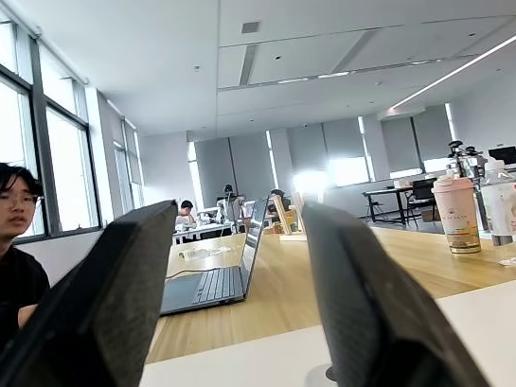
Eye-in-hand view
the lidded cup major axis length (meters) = 0.161
